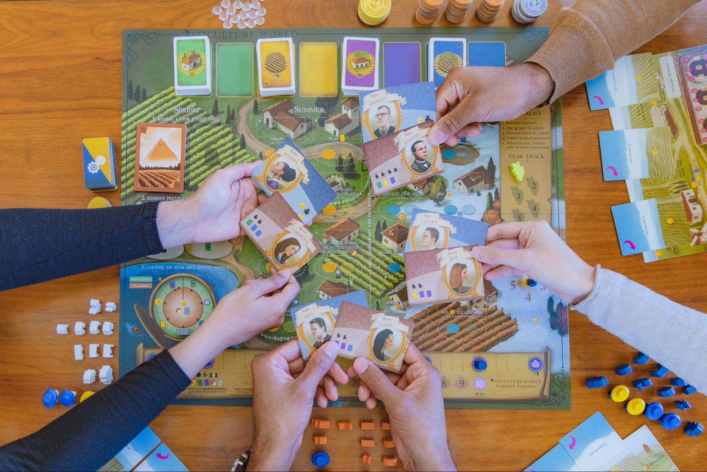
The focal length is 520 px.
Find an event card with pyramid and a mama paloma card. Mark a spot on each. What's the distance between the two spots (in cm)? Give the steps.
Event card with pyramid: at (160, 157), depth ≈ 61.7 cm
Mama paloma card: at (280, 234), depth ≈ 59.8 cm
Offset across the image ≈ 17.1 cm
Depth offset = 61.7 - 59.8 = 1.9 cm
Distance = sqrt(offset across the image^2 + depth offset^2) = sqrt(17.1^2 + 1.9^2) = 17.2 cm
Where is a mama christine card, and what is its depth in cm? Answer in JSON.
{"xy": [294, 180], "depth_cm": 60.2}
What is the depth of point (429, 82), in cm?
59.7
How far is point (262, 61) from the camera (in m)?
0.62
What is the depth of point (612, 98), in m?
0.62
